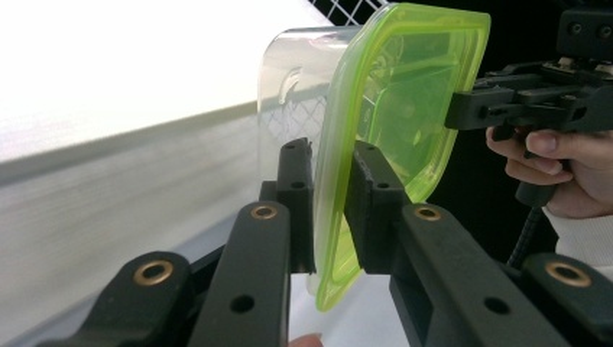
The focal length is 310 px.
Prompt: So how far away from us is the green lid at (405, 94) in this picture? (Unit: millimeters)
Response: Close to 182 mm.

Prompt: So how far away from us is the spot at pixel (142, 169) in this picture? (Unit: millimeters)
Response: Close to 347 mm.

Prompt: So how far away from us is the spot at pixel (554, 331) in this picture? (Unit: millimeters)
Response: Close to 46 mm.

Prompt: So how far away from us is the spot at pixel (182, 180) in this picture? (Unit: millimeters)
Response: Close to 364 mm.

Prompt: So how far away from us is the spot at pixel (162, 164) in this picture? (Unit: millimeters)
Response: Close to 363 mm.

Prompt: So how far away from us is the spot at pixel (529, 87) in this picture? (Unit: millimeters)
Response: Close to 225 mm.

